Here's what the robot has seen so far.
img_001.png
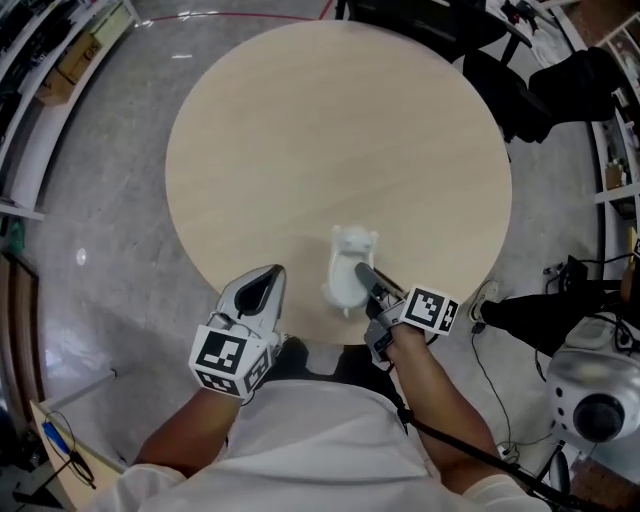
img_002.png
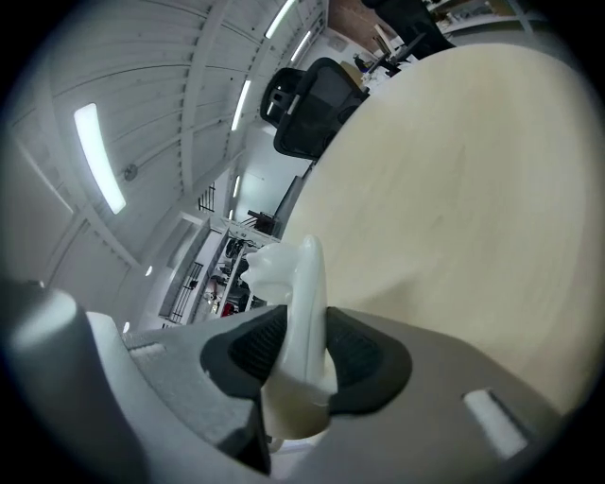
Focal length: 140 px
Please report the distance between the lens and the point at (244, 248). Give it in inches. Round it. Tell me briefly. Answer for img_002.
Roughly 89 inches from the viewpoint.
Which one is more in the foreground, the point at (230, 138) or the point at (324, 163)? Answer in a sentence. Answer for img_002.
The point at (324, 163) is the nearer one.
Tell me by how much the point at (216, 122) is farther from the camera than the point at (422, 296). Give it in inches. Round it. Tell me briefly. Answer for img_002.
Approximately 88 inches.
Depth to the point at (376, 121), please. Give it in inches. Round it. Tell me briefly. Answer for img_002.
About 11 inches.
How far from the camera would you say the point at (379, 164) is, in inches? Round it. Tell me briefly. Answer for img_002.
Around 9 inches.
